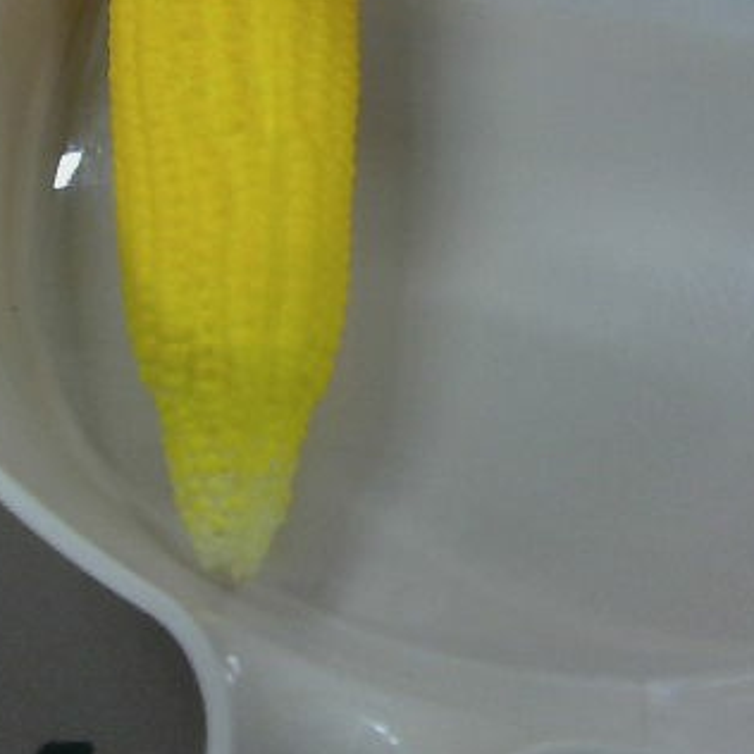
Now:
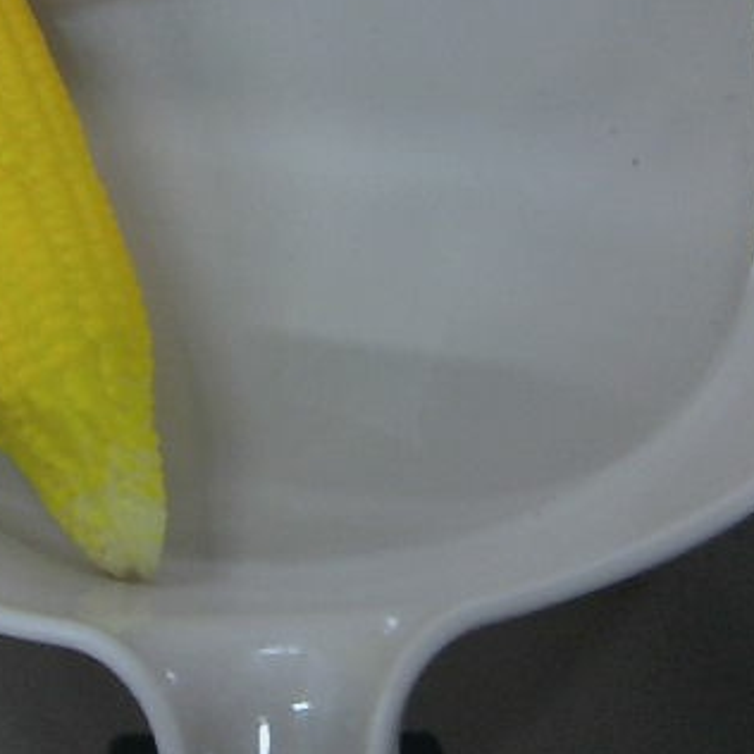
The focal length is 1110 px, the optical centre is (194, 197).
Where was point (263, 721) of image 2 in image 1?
out of view
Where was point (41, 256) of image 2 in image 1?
moved
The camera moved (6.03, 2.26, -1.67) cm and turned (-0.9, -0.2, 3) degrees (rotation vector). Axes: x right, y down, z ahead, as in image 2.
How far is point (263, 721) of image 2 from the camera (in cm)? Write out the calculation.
Same point in image 1: out of view, so can't triangulate
Estimated depth ≈ 15.3 cm
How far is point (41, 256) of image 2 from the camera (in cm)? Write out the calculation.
Same point in image 1: it moved, so can't triangulate
Estimated depth ≈ 19.8 cm
